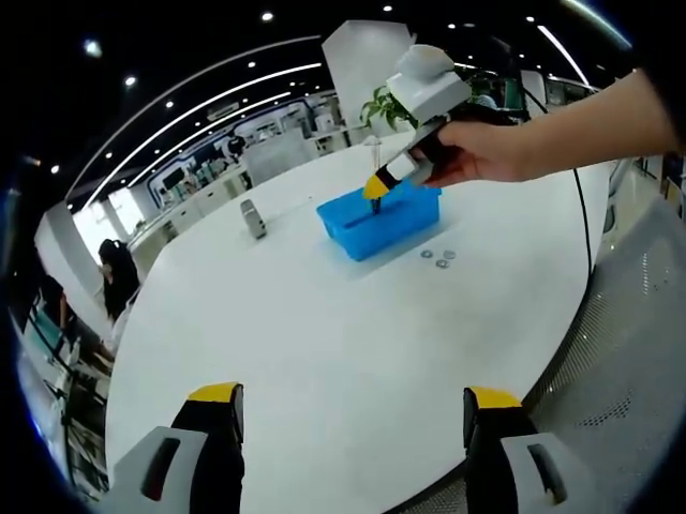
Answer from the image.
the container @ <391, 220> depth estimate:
29 centimetres.
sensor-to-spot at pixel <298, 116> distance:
404 centimetres.
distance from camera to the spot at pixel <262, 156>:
134 centimetres.
